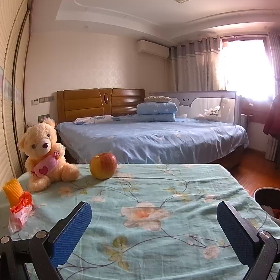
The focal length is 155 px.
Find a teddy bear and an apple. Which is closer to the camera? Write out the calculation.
Teddy bear: pixel (43, 154), depth ≈ 38.1 cm
Apple: pixel (103, 166), depth ≈ 45.9 cm
Depths: 38.1 < 45.9
Answer: teddy bear
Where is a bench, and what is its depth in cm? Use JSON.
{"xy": [160, 234], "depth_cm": 26.6}
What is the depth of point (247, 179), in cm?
145.2
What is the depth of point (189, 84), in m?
2.960
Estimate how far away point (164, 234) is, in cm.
26.4
